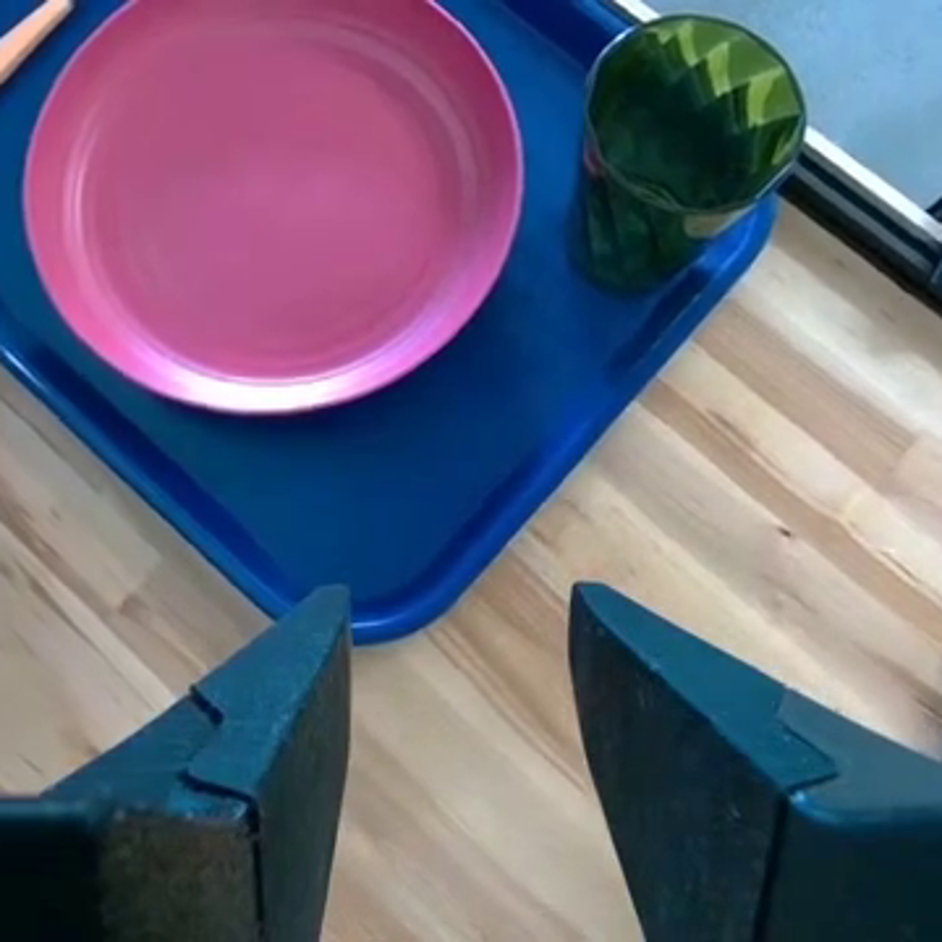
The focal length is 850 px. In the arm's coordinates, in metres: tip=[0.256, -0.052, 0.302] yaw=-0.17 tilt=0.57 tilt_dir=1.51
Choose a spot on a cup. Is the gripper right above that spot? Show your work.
Cup: at (697, 100)
Where the gripper would land: (457, 645)
Gap right in the picture ≈ 0.108 m
Gap up in the picture ≈ 0.235 m
Picture right, in the arm's axes = (cos(yaw), sin(yaw)) = (cos(-0.17), sin(-0.17)) = (0.986, -0.169)
Picture up, in the arm's axes = (-sin(yaw), cos(yaw)) = (0.169, 0.986)
Move = gap right · picture right + gap up · picture up = 0.108 · (0.986, -0.169) + 0.235 · (0.169, 0.986) = (0.146, 0.213) m
Target = tip + move = (0.256, -0.052) + (0.146, 0.213) = (0.402, 0.161) m
Distance to move = √(0.146² + 0.213²) = 0.258 m
Lined up (within 0.02 m)? 0.258 ≥ 0.02, so no
